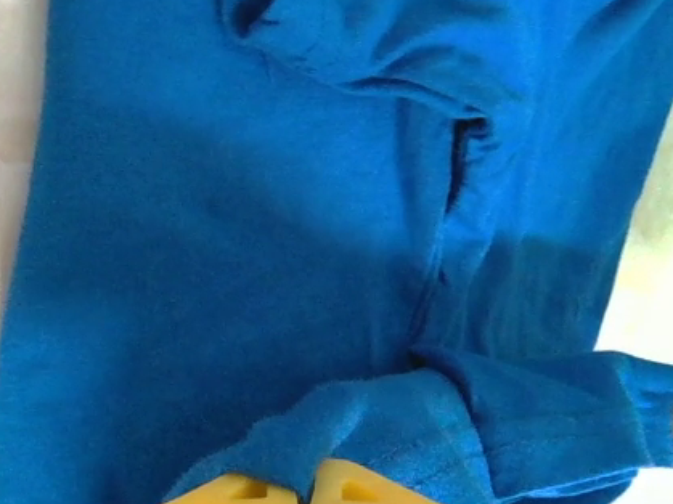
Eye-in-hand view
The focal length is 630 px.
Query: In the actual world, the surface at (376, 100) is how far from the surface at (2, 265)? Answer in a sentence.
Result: Measured in 3D, the distance from the surface at (376, 100) to the surface at (2, 265) is 3.7 inches.
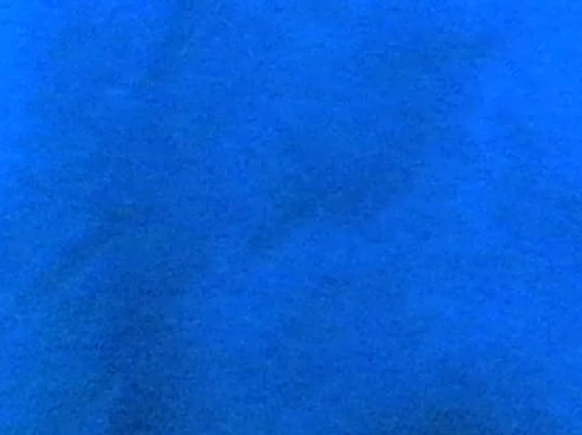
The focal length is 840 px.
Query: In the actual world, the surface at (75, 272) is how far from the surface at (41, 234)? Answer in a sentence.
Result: Measured in 3D, the distance from the surface at (75, 272) to the surface at (41, 234) is 0.2 inches.
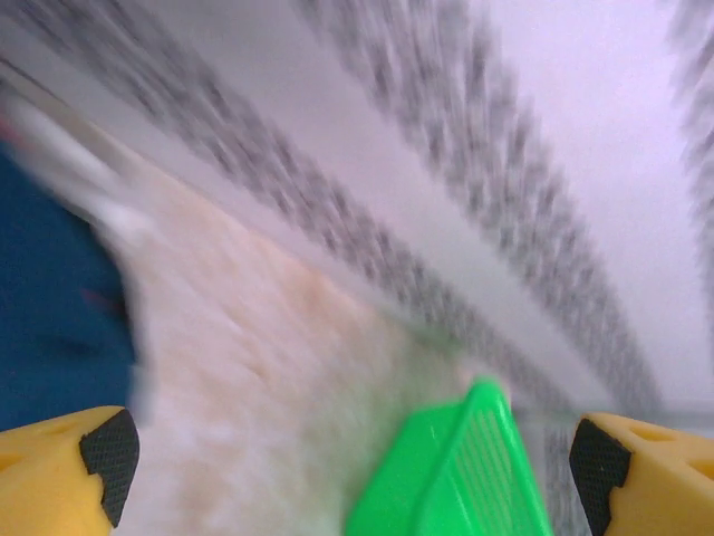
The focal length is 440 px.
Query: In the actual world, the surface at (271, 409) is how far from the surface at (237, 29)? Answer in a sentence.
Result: Measured in 3D, the distance from the surface at (271, 409) to the surface at (237, 29) is 10.9 inches.
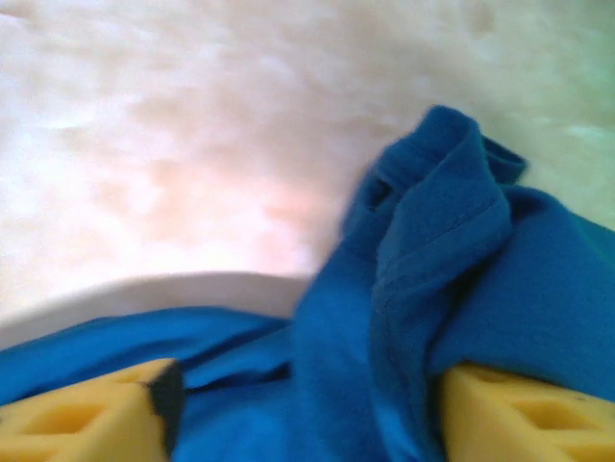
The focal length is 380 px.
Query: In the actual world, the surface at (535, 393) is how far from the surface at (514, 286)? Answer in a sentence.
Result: Measured in 3D, the distance from the surface at (535, 393) to the surface at (514, 286) is 0.9 inches.
